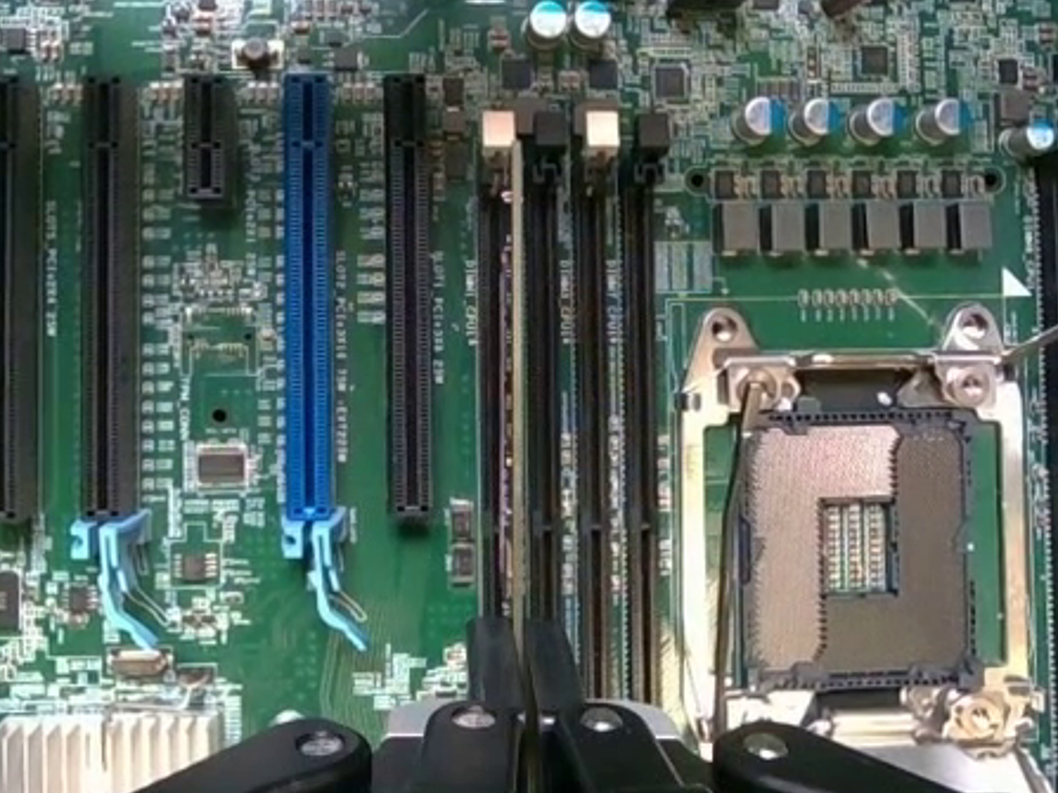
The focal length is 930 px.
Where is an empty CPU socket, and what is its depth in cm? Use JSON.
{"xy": [855, 538], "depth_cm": 20.0}
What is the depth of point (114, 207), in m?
0.194
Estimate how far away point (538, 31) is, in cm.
19.5
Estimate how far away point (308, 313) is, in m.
0.192
